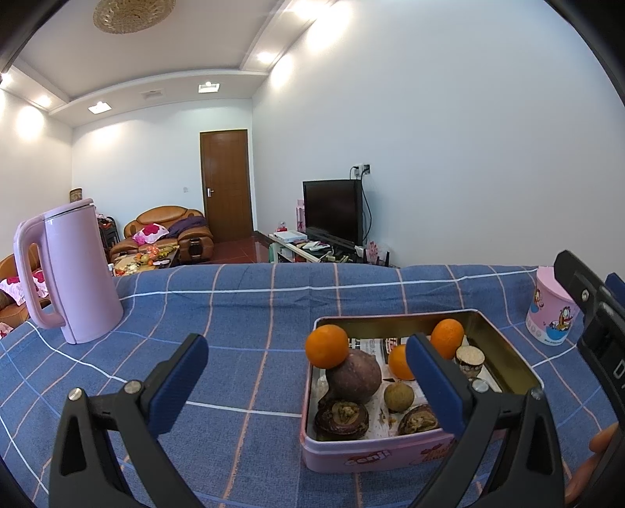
Find the distance between the pink tin box seen at 375,455 and the camera. I need it in millimetres. Answer in JSON. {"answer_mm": 112}
Which one's nearer, the spot at 374,296 or the spot at 288,80? Answer in JSON. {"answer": "spot at 374,296"}
Point to a purple-brown fruit, then give the depth in millimetres. Answer in JSON. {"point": [357, 376], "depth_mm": 174}
Find a small brown fruit. Give the pixel, then the depth in millimetres. Answer in JSON. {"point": [398, 396], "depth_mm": 169}
Calculate the distance from the spot at 224,147 to the spot at 445,231. I need it in millimetres. Answer in JSON. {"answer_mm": 3964}
